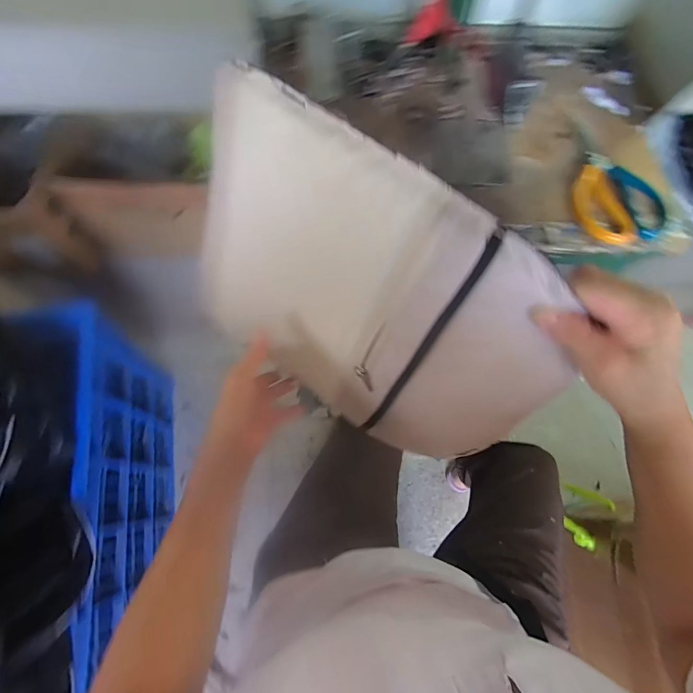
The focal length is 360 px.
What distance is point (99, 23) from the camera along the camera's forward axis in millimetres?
1139

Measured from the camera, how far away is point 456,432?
373 millimetres

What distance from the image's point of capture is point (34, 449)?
0.569 meters

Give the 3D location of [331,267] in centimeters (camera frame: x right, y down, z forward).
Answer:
(-1.3, -6.7, 30.6)

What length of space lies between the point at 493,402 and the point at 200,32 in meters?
1.629

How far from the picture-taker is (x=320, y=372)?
391 millimetres

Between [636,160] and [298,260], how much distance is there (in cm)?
47.5

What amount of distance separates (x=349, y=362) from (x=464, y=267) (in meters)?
0.142

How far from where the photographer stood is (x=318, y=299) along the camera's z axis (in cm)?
32.8

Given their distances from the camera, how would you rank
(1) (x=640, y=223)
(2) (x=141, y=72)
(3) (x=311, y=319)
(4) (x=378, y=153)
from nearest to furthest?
(4) (x=378, y=153)
(3) (x=311, y=319)
(1) (x=640, y=223)
(2) (x=141, y=72)

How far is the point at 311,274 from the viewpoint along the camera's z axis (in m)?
0.323

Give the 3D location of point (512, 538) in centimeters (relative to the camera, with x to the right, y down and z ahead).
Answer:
(23.2, 26.7, 50.7)

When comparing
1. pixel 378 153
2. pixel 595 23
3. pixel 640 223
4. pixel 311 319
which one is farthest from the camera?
pixel 595 23

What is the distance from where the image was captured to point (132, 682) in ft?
0.788

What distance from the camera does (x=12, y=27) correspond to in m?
1.011

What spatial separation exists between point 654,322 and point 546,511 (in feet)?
1.403

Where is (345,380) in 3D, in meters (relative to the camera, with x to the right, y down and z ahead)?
(-0.001, 0.035, 0.369)

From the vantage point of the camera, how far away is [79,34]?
1119 millimetres

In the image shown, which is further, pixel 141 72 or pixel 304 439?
pixel 141 72

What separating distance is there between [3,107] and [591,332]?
5.131 ft

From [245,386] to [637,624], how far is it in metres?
0.573

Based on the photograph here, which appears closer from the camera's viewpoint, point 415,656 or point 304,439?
point 415,656

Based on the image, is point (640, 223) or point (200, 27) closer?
point (640, 223)
